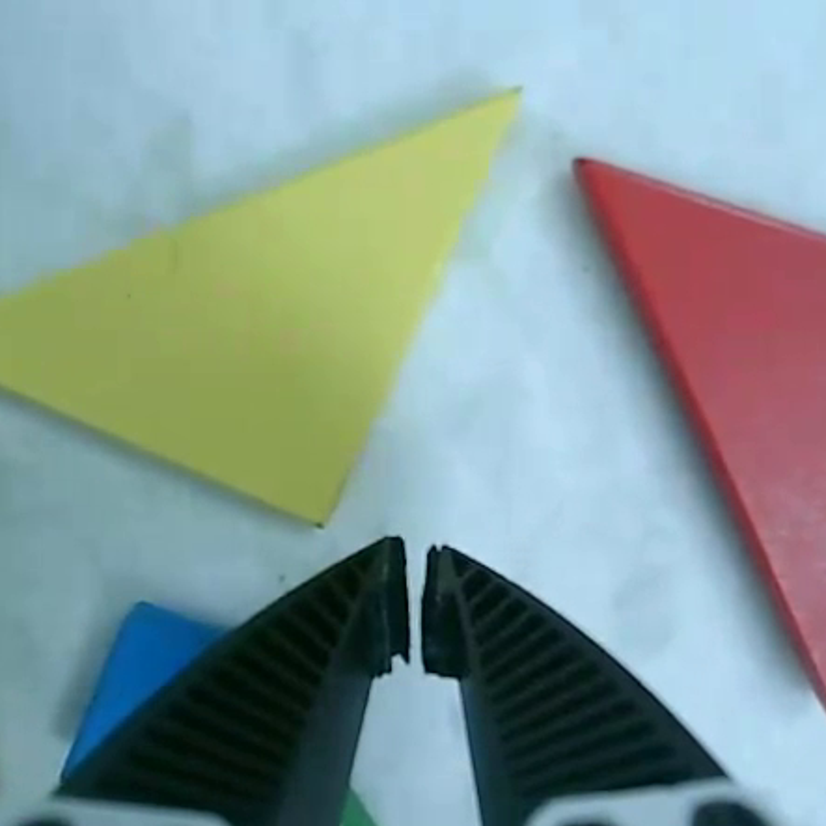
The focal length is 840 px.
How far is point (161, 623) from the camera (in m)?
0.138
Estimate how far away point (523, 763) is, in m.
0.086
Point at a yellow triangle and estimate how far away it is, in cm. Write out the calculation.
Location: (241, 355)
Endpoints: (210, 211), (331, 512)
Span in pixels = sqrt((331 - 210)^2 + (512 - 211)^2) = 324 px
True span: about 5.0 cm
Distance = focal length * true span / span in pixels = 840 * 5.0 / 324 = 13.0 cm
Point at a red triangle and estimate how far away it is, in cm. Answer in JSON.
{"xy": [823, 394], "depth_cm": 12.3}
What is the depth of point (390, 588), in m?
0.120
